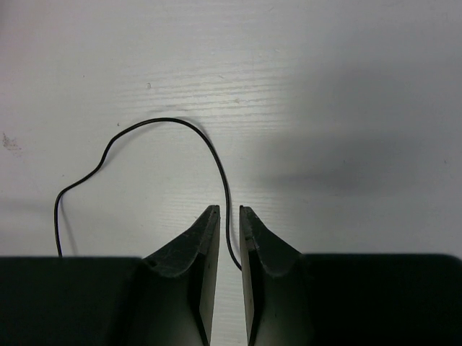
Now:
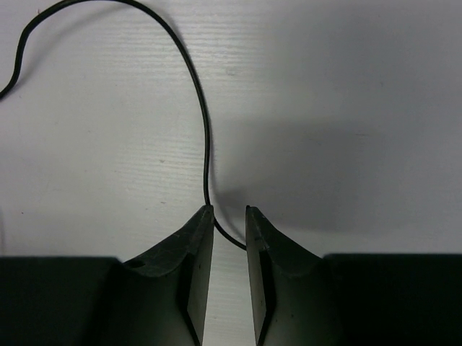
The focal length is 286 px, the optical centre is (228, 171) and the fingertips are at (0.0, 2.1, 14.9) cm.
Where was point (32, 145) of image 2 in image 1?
[105, 209]
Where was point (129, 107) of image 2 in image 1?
[174, 181]
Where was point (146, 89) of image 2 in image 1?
[186, 169]
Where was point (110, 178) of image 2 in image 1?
[159, 230]
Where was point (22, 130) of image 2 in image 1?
[99, 199]
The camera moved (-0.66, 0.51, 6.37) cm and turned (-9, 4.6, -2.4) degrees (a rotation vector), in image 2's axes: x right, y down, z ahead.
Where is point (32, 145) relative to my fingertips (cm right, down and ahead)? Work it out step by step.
Same point in image 1: (105, 209)
Lens distortion: small
With the camera's turn undone = (105, 209) rotated by (9, -4.6, 2.4) degrees = (77, 159)
Shift in x = 77 − 32 = 45 px
Pixels from centre = 77 − 228 = -151 px
Depth = (focal length × move right − pixels from centre × move ahead) ÷ shift = (286 × (-0.66) − (-151) × 6.37) ÷ 45 = (-188.76 − (-961.87)) ÷ 45 = 773.11 ÷ 45 = 17.2 cm
Right of the camera ≈ -12.0 cm
Down from the camera ≈ -1.6 cm
From the fingertips = (right, down, depth) − fingertips = (-12.0, -1.6, 17.2) − (0.0, 2.1, 14.9) = (-12.0, -3.7, 2.3) cm
If I closed now, would that point be between the fingertips? no
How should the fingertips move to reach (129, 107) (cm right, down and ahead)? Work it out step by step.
Same point in image 1: (174, 181)
Lens distortion: small
With the camera's turn undone = (174, 181) rotated by (9, -4.6, 2.4) degrees = (150, 133)
Shift in y = 133 − 107 = 26 px
Pixels from centre = 133 − 171 = -38 px
Depth = (focal length × move down − pixels from centre × move ahead) ÷ shift = (286 × 0.51 − (-38) × 6.37) ÷ 26 = (145.86 − (-242.06)) ÷ 26 = 387.92 ÷ 26 = 14.9 cm
Right of the camera = (x − centre x) × depth ÷ focal length = (129 − 228) × 14.9 ÷ 286 = -5.2 cm
Down from the camera = (y − centre y) × depth ÷ focal length = (107 − 171) × 14.9 ÷ 286 = -3.3 cm
From the fingertips = (right, down, depth) − fingertips = (-5.2, -3.3, 14.9) − (0.0, 2.1, 14.9) = (-5.2, -5.4, 0.0) cm
If I closed now, would that point be between the fingertips? no
